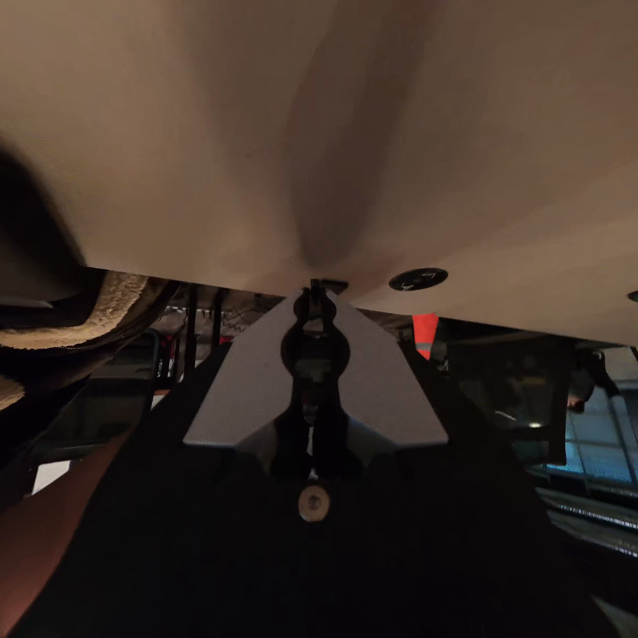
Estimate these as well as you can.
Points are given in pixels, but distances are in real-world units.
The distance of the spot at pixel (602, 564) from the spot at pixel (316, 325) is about 4.989 m.
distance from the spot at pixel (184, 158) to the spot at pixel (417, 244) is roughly 0.102 m
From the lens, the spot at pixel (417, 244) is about 0.130 m away.
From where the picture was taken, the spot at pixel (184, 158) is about 0.078 m away.
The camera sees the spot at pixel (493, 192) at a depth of 0.096 m.
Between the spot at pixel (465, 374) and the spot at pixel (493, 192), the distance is 0.739 m.
